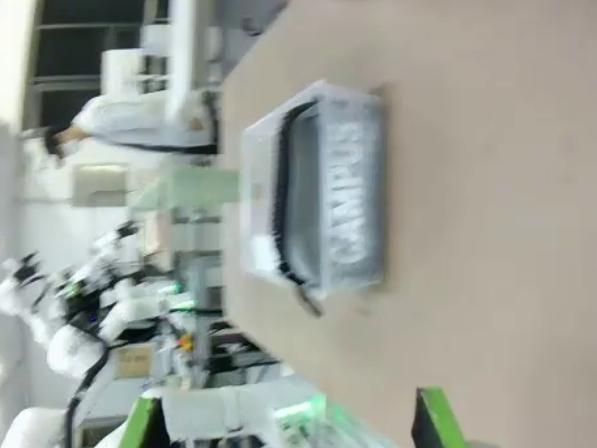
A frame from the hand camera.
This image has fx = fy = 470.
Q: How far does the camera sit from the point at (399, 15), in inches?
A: about 17.6 in
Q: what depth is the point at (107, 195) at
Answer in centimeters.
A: about 550.3 cm
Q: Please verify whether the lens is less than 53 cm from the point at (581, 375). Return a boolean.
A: true
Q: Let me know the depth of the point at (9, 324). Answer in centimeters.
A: about 437.7 cm
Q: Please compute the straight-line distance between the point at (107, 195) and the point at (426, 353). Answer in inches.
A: about 223.3 in
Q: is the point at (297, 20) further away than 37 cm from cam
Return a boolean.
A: true
